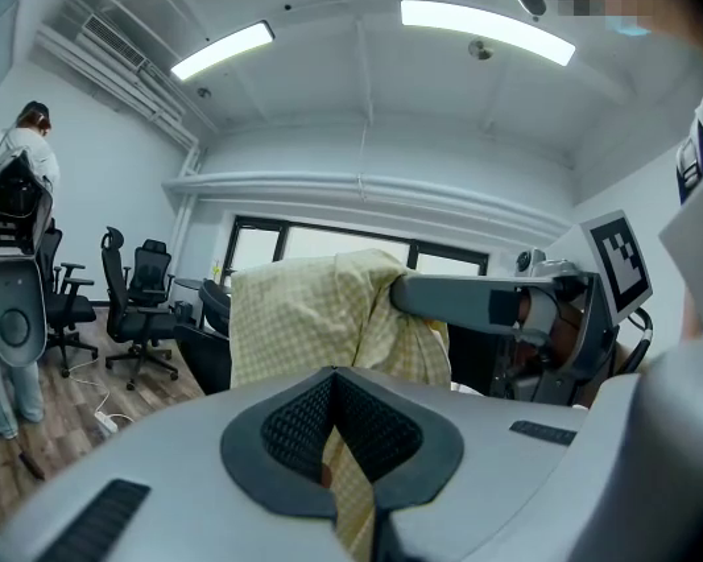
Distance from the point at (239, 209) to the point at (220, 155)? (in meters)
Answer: roughly 1.20 m
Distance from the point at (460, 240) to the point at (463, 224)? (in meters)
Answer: roughly 0.19 m
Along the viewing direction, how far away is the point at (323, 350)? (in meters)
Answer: roughly 0.13 m
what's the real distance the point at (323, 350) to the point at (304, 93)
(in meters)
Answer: roughly 3.32 m
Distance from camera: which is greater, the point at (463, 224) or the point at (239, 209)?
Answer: the point at (239, 209)
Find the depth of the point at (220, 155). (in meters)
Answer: roughly 2.69 m
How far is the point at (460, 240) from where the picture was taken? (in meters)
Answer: roughly 2.25 m
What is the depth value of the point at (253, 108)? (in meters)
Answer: roughly 2.34 m
